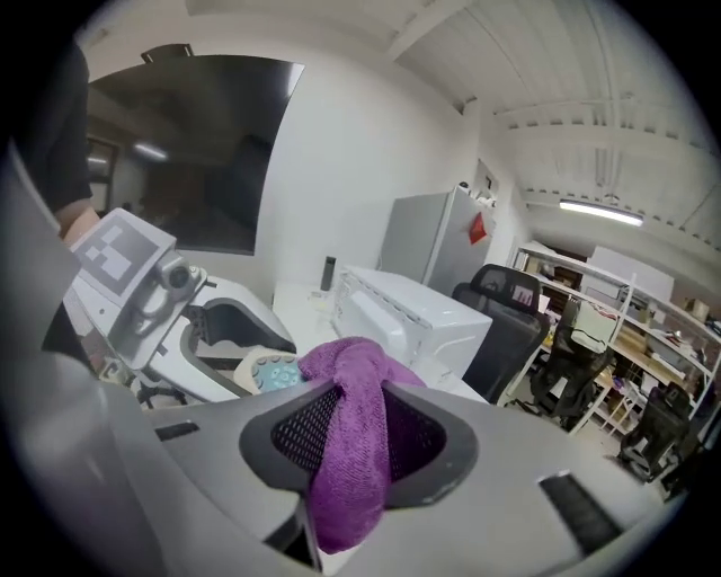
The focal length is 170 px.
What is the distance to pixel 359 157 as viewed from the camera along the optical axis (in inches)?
37.55

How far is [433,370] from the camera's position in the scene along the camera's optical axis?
0.328m

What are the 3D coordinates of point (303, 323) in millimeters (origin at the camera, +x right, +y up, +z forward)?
(-235, -136, 657)

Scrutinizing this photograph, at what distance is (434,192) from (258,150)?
4.426 feet

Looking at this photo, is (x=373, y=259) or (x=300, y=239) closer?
(x=300, y=239)

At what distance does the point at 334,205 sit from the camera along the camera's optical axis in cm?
101.5

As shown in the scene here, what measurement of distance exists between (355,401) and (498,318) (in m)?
0.919

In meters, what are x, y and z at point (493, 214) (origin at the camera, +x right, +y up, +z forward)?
(1.375, 0.789, 1.422)

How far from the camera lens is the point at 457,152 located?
120.6 cm

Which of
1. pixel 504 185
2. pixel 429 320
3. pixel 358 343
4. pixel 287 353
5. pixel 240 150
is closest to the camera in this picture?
pixel 358 343

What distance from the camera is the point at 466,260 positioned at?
2.966 feet

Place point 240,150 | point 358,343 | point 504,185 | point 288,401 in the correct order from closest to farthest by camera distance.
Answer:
point 288,401 → point 358,343 → point 240,150 → point 504,185

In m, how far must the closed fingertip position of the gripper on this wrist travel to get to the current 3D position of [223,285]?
0.143

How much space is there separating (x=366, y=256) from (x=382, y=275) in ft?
2.174

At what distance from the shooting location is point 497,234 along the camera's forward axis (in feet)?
5.411

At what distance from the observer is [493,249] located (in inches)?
74.14

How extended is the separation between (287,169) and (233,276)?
0.716m

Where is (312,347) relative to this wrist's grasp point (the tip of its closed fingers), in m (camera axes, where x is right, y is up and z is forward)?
(-0.157, -0.138, 0.430)

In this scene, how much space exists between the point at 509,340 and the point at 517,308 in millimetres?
160

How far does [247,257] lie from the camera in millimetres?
894

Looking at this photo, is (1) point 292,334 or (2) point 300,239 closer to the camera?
(1) point 292,334

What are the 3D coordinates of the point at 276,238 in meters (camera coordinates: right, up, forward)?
(-0.516, 0.314, 0.940)

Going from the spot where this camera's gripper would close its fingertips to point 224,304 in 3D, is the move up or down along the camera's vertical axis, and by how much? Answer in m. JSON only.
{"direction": "up", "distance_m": 0.040}

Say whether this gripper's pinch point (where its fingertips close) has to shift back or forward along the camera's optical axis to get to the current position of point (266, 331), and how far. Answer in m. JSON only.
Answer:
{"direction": "forward", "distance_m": 0.037}

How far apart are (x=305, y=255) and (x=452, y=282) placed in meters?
0.915

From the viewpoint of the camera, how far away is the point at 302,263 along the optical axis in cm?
106.0

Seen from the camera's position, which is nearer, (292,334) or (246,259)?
(292,334)
